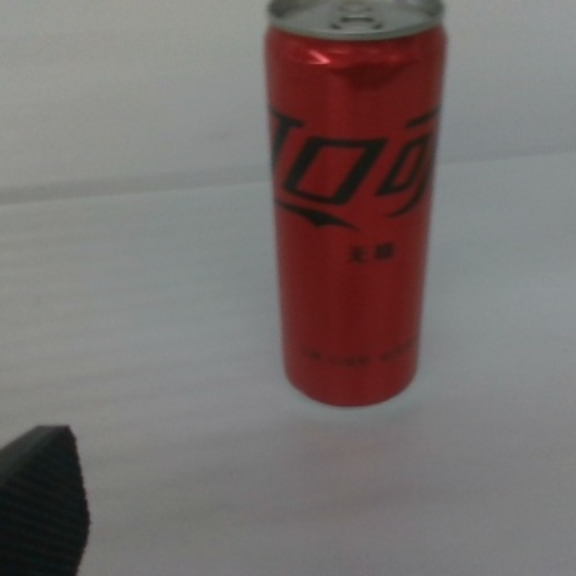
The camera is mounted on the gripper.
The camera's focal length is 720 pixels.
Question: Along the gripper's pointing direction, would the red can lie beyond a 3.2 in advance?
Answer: Yes

